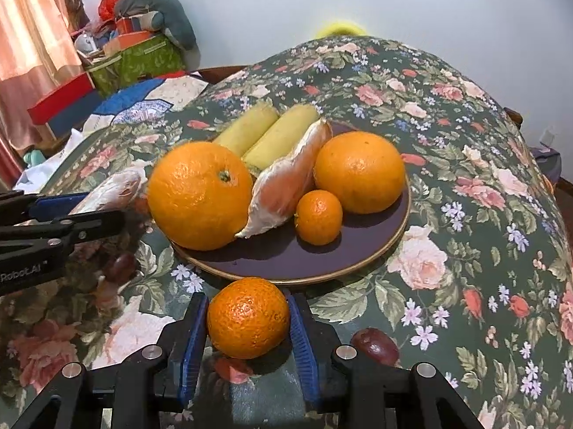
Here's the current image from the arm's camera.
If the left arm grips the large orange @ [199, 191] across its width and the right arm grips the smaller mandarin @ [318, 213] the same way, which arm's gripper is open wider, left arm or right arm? Left arm
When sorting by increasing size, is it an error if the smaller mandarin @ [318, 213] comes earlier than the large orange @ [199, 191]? No
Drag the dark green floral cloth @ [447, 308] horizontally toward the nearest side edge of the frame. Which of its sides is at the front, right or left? Right
